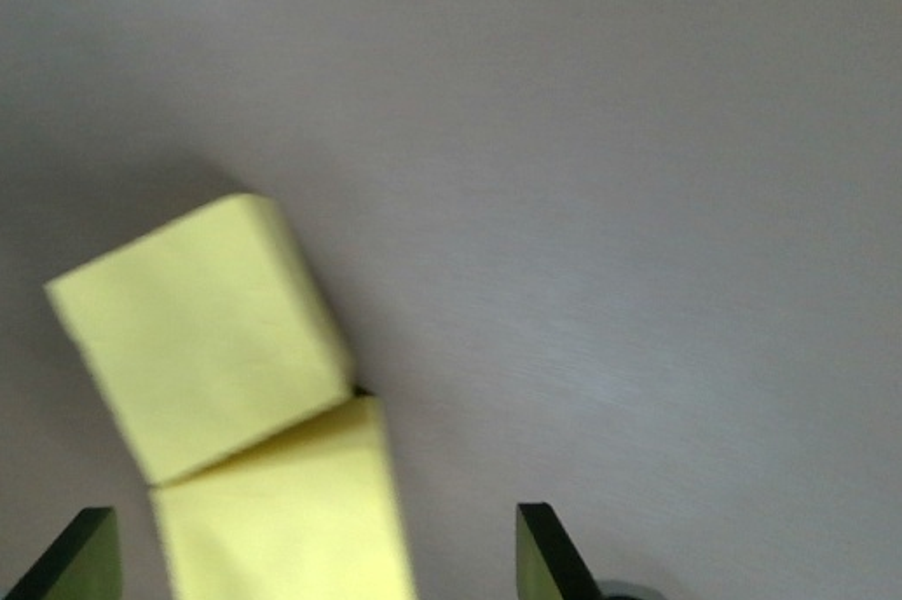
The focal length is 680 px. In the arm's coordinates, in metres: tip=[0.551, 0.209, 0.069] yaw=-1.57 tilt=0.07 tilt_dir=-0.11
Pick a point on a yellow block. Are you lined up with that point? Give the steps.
Yellow block: pixel (283, 539)
Spot straight below the gripper: (322, 490)
Gap right in the image: about -0.011 m
Gap up in the image: about -0.013 m
Image right, in the arm's axes = (cos(yaw), sin(yaw)) = (cos(-1.57), sin(-1.57)) = (0.001, -1.000)
Image up, in the arm's axes = (-sin(yaw), cos(yaw)) = (1.000, 0.001)
Move = gap right * image right + gap up * image up = -0.011 * (0.001, -1.000) + (-0.013) * (1.000, 0.001) = (-0.013, 0.011) m
Target = tip + move = (0.551, 0.209) + (-0.013, 0.011) = (0.538, 0.220) m
Distance to move = sqrt((-0.013)^2 + 0.011^2) = 0.017 m
Lined up (within 0.02 m)? 0.017 < 0.02, so yes
